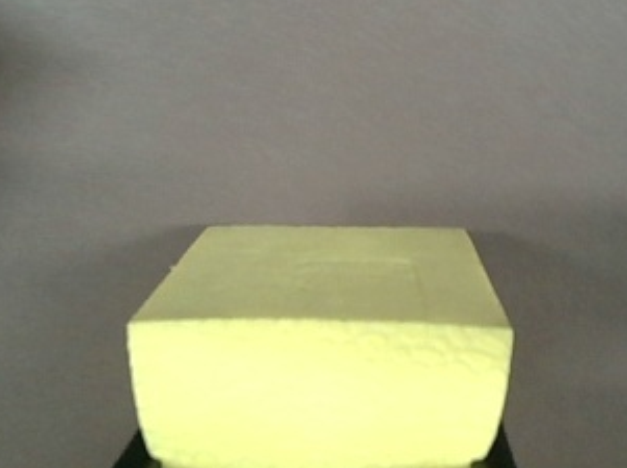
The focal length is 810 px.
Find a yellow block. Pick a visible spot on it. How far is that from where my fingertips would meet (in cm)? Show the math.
Where the fingertips would meet: pixel (326, 463), depth ≈ 16.4 cm
Yellow block: pixel (321, 369), depth ≈ 12.1 cm
Ahead = object depth - fingertip depth = 12.1 - 16.4 = -4.3 cm
Right of the fingertips ≈ 0.2 cm
Down from the fingertips ≈ -3.1 cm
Straight-line distance = √(ahead² + right² + down²) = √((-4.3)² + 0.2² + (-3.1)²) = 5.3 cm
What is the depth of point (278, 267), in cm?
14.6
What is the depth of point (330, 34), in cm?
20.1
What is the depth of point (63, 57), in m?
0.199
